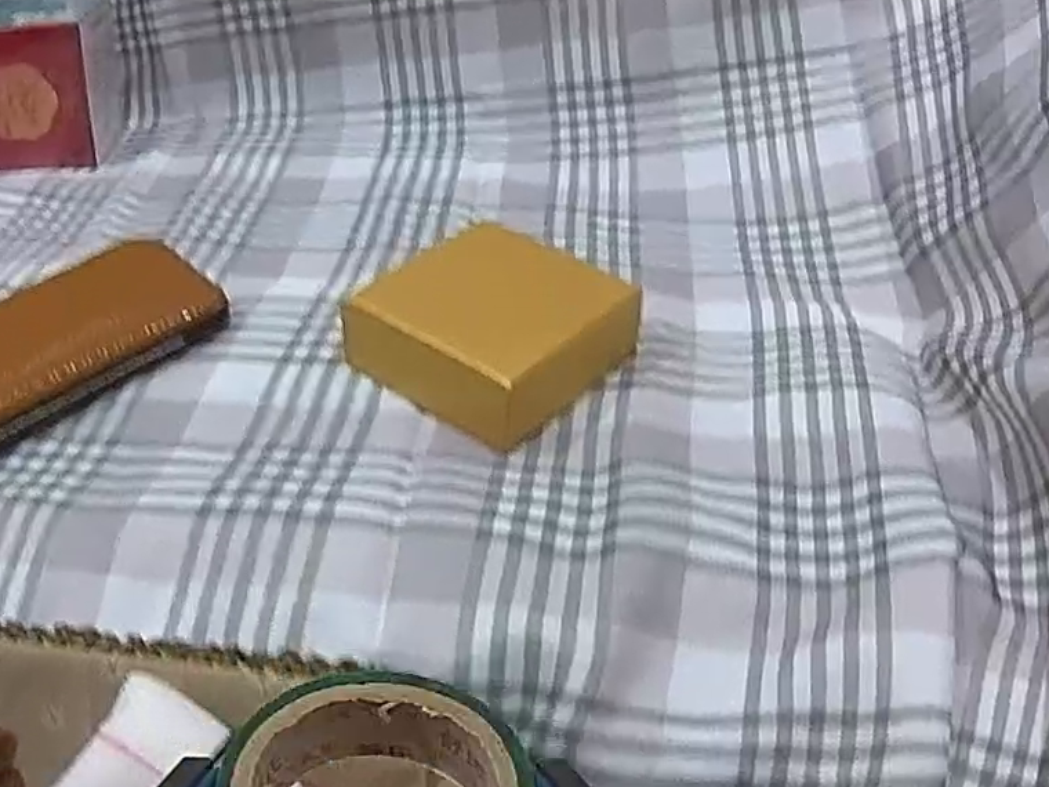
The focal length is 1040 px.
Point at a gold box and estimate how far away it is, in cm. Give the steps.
Pixel: (492, 327)
Endpoints: (388, 273), (596, 383)
Apparent span = √((596 - 388)² + (383 - 273)²) = 235 px
True span ≈ 9.1 cm
Depth = focal length × true span / apparent span = 1040 × 9.1 / 235 = 40.3 cm
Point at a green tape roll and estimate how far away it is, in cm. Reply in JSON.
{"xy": [345, 714], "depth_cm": 14.9}
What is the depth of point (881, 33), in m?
0.447
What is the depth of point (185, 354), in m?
0.424
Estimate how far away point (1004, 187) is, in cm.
35.8
